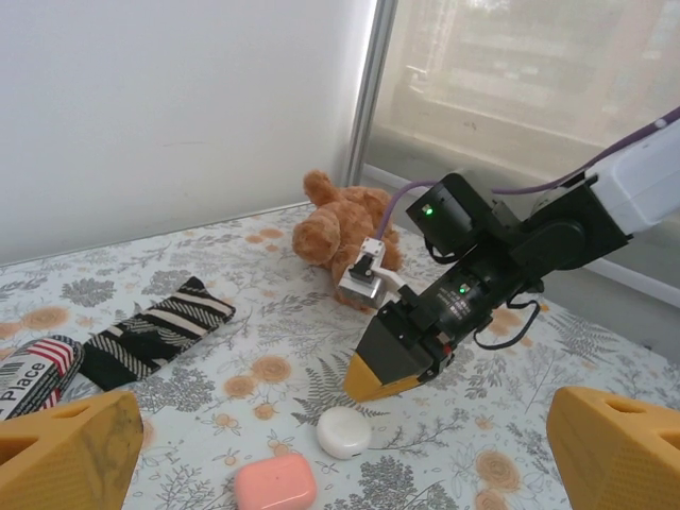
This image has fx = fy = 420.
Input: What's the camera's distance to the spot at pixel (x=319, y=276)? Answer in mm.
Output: The camera is 628 mm from the spot at pixel (x=319, y=276).
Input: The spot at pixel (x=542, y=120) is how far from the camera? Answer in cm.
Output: Roughly 74.6 cm from the viewpoint.
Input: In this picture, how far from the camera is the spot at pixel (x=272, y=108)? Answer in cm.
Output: 78.2 cm.
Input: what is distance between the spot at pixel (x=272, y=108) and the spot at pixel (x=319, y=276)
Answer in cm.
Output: Estimated: 35.5 cm.
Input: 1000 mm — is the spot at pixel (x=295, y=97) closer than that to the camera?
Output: Yes
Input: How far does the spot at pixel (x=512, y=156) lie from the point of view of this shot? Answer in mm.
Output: That's 795 mm.
